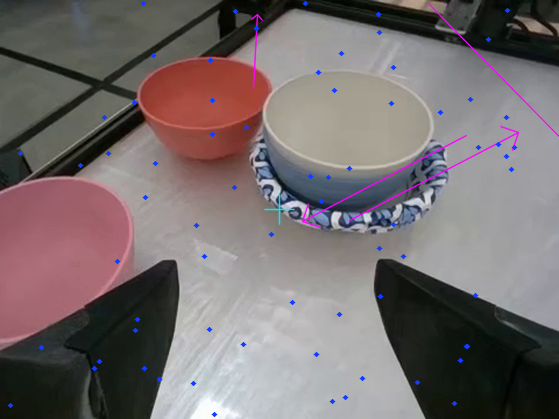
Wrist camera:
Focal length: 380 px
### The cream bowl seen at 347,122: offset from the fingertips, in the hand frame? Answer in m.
right: 0.102 m / up: 0.008 m / forward: 0.315 m

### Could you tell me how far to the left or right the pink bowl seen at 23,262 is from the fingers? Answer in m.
left: 0.202 m

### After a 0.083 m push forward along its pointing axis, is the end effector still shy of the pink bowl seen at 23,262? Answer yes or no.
yes

